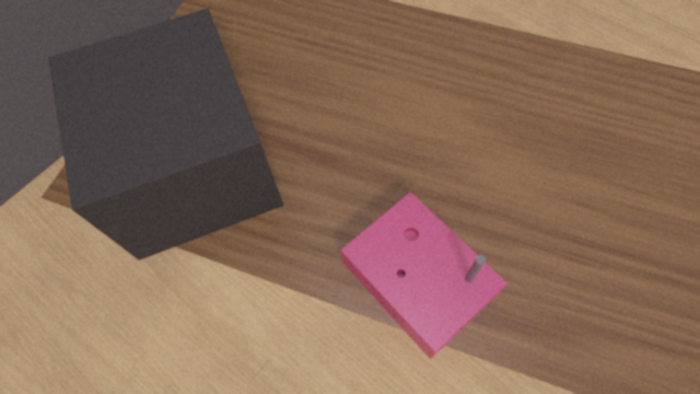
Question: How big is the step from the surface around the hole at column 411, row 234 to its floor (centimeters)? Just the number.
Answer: 0.6

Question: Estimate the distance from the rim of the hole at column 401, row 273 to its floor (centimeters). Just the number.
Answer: 1.0

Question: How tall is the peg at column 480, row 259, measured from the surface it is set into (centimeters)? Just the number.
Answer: 3.4

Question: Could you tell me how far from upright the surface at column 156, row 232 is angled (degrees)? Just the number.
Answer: 0

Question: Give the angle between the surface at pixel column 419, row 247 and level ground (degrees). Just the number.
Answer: 0

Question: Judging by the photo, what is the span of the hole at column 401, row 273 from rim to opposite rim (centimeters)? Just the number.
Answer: 0.6

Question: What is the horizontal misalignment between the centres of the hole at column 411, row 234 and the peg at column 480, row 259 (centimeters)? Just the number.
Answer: 4.4

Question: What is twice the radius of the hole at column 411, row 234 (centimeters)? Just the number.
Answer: 1.0

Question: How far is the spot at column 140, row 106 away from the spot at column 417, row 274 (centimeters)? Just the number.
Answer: 19.2

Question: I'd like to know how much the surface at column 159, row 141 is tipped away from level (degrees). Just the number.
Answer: 0

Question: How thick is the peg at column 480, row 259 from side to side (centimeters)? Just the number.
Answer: 0.5

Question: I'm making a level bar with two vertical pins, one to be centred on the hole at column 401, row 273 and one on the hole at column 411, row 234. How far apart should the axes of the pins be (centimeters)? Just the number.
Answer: 2.6

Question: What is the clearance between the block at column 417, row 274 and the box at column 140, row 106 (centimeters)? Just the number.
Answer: 6.0

